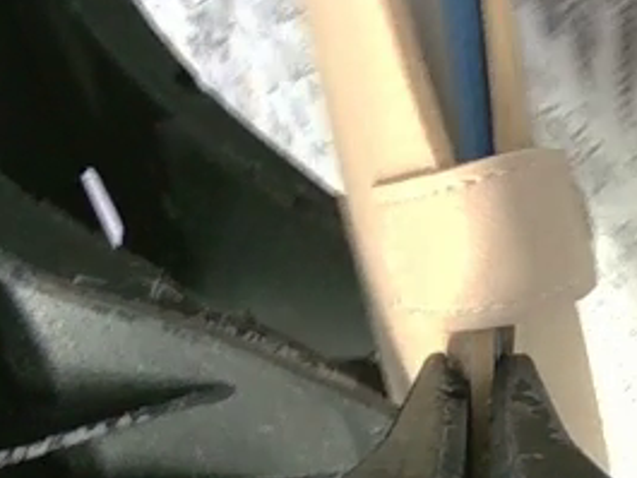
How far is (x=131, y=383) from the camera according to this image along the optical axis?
18.3cm

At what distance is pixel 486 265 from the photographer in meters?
0.133

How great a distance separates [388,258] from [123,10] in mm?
107

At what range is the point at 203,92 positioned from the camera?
0.737 feet

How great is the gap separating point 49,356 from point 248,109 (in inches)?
10.23

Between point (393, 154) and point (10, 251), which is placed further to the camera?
point (10, 251)

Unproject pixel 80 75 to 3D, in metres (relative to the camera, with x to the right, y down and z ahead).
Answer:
(-0.046, -0.033, 0.219)

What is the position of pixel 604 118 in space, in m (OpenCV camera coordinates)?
(0.060, -0.025, 0.211)

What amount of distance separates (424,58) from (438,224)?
23 mm

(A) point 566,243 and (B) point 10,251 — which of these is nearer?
(A) point 566,243

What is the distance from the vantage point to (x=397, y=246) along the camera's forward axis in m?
0.140

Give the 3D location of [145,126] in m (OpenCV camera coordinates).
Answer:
(-0.034, -0.023, 0.218)

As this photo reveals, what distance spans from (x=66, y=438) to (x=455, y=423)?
9.2 centimetres

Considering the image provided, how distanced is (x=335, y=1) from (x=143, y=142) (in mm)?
86

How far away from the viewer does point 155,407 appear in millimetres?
181

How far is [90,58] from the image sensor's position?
216mm

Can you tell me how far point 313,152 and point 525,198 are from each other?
253mm

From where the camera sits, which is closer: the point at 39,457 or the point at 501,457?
the point at 501,457

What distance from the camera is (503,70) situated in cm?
13.5

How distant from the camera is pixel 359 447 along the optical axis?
17.3 centimetres

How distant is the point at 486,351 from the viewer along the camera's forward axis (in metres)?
0.135

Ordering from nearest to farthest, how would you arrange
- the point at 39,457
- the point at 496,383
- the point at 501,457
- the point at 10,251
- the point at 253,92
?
the point at 501,457 → the point at 496,383 → the point at 10,251 → the point at 39,457 → the point at 253,92

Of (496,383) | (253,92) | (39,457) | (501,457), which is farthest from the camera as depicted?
(253,92)
